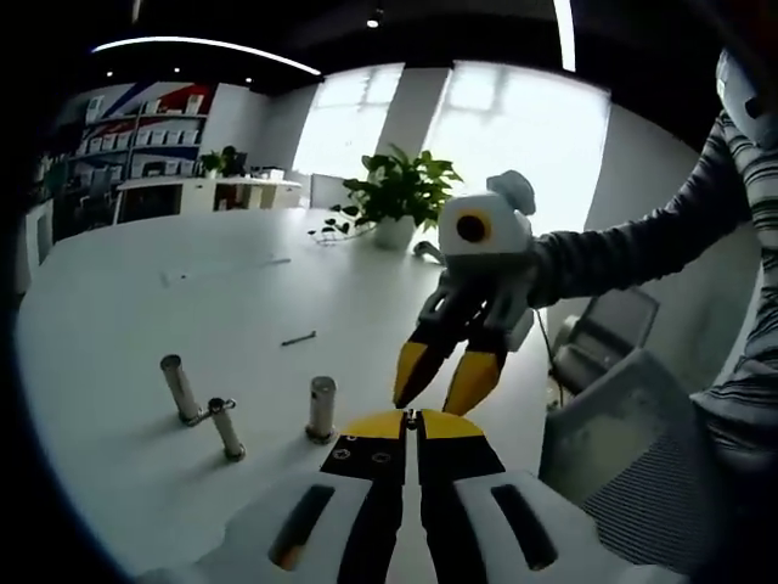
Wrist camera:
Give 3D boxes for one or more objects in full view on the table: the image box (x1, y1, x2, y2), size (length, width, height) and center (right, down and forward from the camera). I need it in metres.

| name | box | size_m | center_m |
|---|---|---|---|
| metal cylinder | [208, 398, 246, 461] | [0.019, 0.012, 0.065] | [-0.120, 0.104, 0.141] |
| metal cylinder | [305, 376, 337, 444] | [0.023, 0.016, 0.066] | [-0.056, 0.100, 0.189] |

